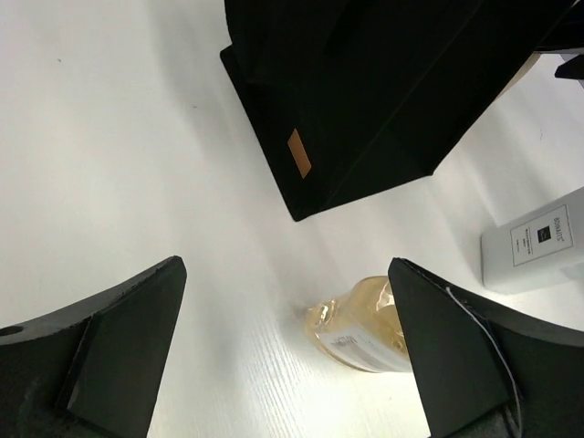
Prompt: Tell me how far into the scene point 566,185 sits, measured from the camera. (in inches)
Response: 21.2 inches

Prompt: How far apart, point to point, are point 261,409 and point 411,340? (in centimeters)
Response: 24.9 centimeters

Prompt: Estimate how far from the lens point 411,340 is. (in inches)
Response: 5.0 inches

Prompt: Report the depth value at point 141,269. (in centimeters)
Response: 34.7 centimeters

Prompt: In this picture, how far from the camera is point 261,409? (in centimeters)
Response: 32.6 centimeters

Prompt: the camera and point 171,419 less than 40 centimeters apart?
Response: Yes

